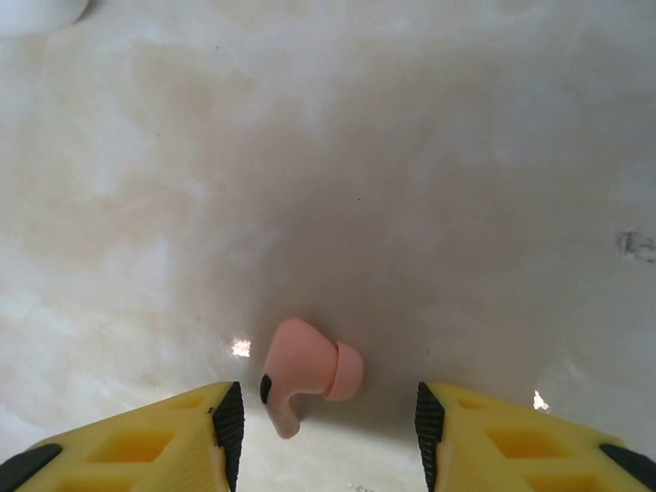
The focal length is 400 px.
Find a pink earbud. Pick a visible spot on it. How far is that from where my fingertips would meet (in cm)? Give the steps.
Where the fingertips would meet: pixel (330, 402), depth ≈ 9.3 cm
Pink earbud: pixel (305, 381), depth ≈ 9.1 cm
Forward = object depth - fingertip depth = 9.1 - 9.3 = -0.2 cm
Right of the fingertips ≈ -0.6 cm
Down from the fingertips ≈ -0.6 cm
Total distance = sqrt(forward^2 + right^2 + down^2) = sqrt((-0.2)^2 + (-0.6)^2 + (-0.6)^2) = 0.9 cm
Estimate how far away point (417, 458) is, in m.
0.099
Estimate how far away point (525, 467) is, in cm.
5.7
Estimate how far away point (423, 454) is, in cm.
8.8
